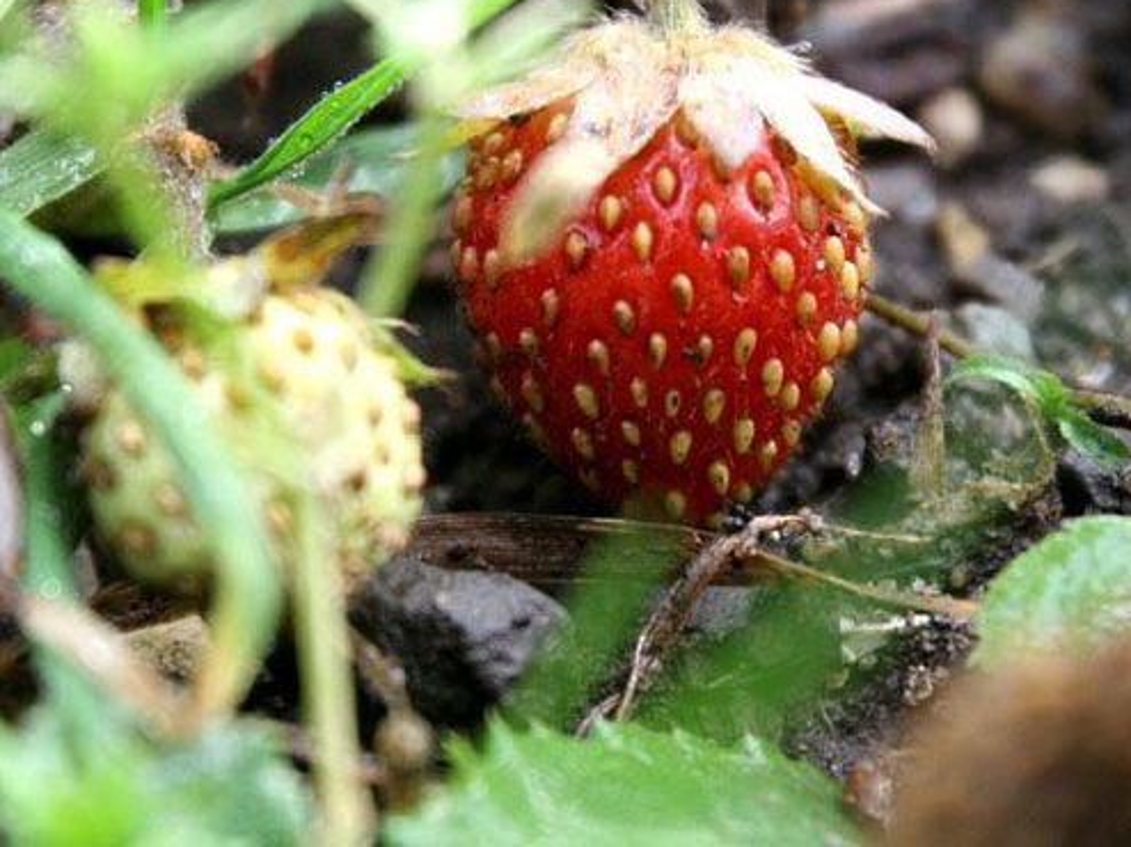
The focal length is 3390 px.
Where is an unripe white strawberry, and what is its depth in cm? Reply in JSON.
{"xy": [271, 426], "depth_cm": 11.1}
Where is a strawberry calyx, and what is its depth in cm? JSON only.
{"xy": [665, 92], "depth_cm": 12.8}
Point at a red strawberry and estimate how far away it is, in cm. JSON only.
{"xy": [665, 257], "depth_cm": 12.5}
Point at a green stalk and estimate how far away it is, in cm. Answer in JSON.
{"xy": [170, 426], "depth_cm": 10.5}
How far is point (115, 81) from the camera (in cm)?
10.4
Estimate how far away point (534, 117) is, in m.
0.129
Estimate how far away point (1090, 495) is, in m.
0.130
